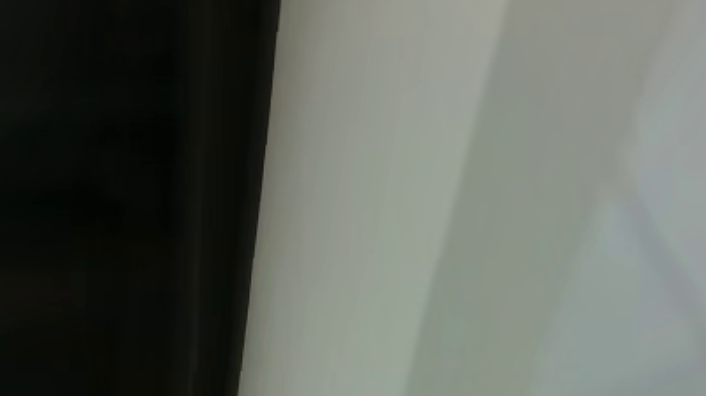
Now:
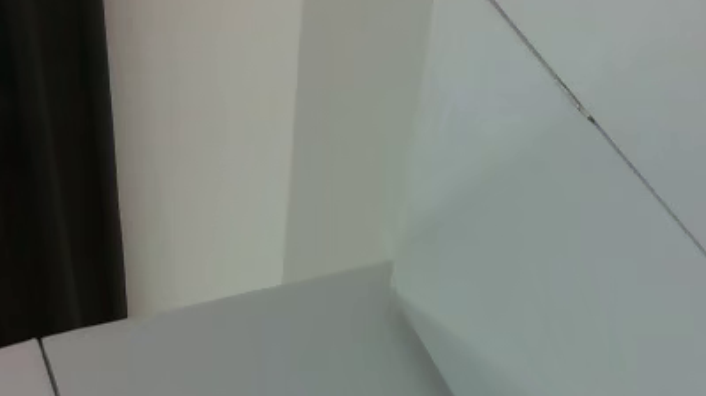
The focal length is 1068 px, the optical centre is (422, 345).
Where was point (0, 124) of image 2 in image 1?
[152, 211]
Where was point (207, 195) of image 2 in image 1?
[336, 323]
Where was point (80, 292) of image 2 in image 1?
[194, 374]
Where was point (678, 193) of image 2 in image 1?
out of view
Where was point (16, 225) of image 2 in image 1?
[148, 303]
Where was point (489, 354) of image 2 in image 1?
out of view
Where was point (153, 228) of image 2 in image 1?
[275, 334]
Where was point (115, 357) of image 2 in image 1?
out of view
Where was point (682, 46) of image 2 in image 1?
out of view
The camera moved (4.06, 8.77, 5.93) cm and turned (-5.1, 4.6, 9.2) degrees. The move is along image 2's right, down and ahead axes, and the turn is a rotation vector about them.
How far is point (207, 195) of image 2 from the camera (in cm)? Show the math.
In image 1: (336, 323)
Lens distortion: small
With the camera's turn undone = (336, 323) rotated by (5.1, -4.6, -9.2) degrees = (238, 248)
Shift in y = 248 - 195 = 53 px
Pixels from centre = 248 - 345 = -97 px
Depth = (focal length × move down - pixels from centre × move ahead) / shift = (1068 × 8.77 - (-97) × 5.93) / 53 = (9366.36 - (-575.21)) / 53 = 9941.57 / 53 = 187.6 cm
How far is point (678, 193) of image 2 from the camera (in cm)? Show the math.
In image 1: out of view, so can't triangulate
Depth by eye ≈ 61.0 cm
